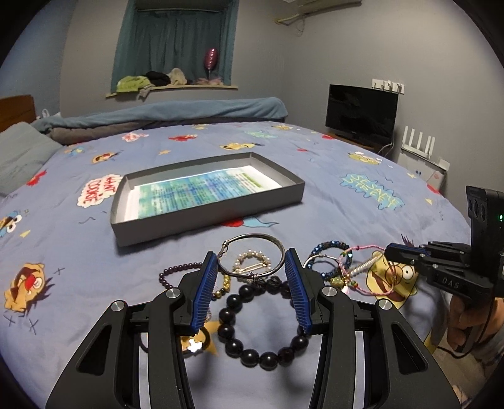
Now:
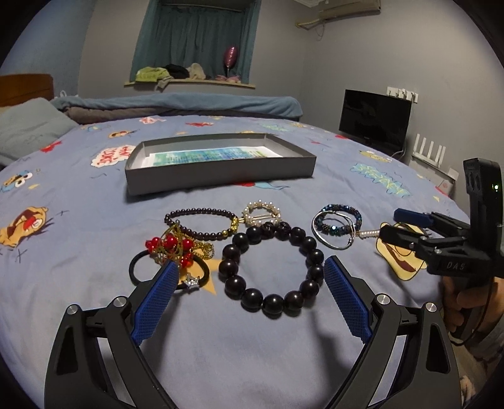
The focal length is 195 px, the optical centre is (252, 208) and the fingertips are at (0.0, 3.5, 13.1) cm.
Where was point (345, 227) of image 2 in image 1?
[335, 270]
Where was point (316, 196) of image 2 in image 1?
[305, 232]
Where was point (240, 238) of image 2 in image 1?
[234, 300]
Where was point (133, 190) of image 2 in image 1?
[122, 242]
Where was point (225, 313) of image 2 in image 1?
[227, 370]
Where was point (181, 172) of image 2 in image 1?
[168, 220]
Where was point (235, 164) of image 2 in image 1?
[222, 204]
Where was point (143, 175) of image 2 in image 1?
[130, 225]
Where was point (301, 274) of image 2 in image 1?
[292, 327]
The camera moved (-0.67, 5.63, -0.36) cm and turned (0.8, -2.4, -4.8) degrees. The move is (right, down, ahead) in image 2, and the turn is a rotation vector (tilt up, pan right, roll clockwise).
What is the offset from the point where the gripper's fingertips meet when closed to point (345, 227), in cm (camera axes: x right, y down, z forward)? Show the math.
In image 1: (335, 270)
Lens distortion: too large to triangulate
Estimated depth ≈ 18.6 cm
Right of the camera ≈ 9.7 cm
Down from the camera ≈ 2.0 cm
From the fingertips = (right, down, depth) - fingertips = (9.7, 2.0, 18.6) - (0.0, 3.5, 13.1) = (9.7, -1.5, 5.5) cm
Is that point where the fingertips would close? no
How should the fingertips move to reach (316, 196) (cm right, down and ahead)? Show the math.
In image 1: (305, 232)
Lens distortion: small
Corrected for the turn = (305, 232) rotated by (-0.8, 2.4, 4.8) degrees = (312, 240)
Disparity in y = 240 - 196 = 44 px
Pixels from centre = 240 - 208 = 32 px
Depth = (focal length · move down - pixels from centre · move ahead) / disparity = (195 · 5.63 - 32 · (-0.36)) / 44 = (1097.85 - (-11.52)) / 44 = 1109.37 / 44 = 25.2 cm
Right of the camera ≈ 8.5 cm
Down from the camera ≈ -1.6 cm
From the fingertips = (right, down, depth) - fingertips = (8.5, -1.6, 25.2) - (0.0, 3.5, 13.1) = (8.5, -5.1, 12.1) cm
Is that point where the fingertips would close? no
